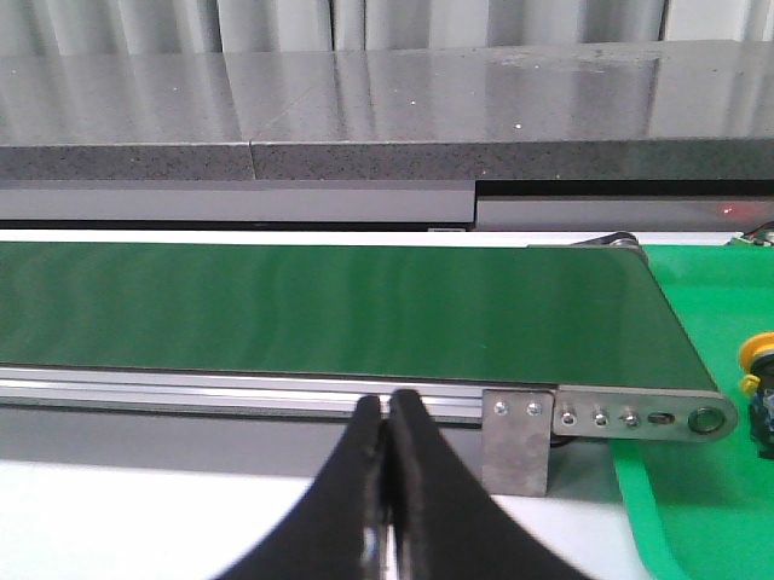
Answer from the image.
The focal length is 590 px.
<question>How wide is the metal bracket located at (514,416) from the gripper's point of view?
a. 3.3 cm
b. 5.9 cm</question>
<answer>a.</answer>
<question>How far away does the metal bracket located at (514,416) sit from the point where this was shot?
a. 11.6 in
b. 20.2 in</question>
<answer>a.</answer>
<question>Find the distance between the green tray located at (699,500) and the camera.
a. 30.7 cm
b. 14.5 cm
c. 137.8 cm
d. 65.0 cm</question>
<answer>a.</answer>
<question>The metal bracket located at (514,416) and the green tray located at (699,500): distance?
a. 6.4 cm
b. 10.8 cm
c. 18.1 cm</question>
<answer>b.</answer>
